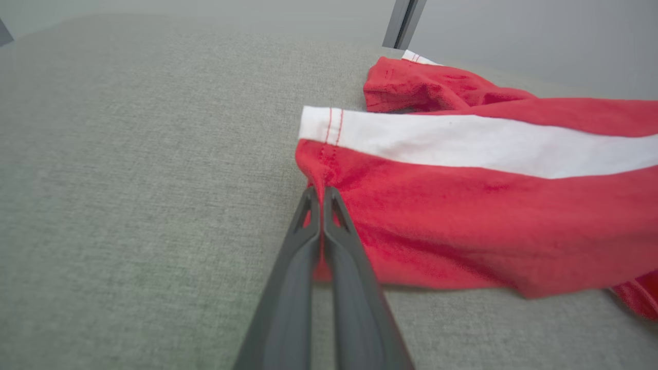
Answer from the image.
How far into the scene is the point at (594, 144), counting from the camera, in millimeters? Roughly 135 mm.
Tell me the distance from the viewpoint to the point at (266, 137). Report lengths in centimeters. The depth is 16.9 cm.
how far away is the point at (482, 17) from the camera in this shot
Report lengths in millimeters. Around 559 mm.
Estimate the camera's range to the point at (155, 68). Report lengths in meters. The depth is 0.214 m.
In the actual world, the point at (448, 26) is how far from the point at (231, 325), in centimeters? Roughly 71.0 cm.
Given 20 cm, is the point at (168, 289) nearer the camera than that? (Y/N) Y
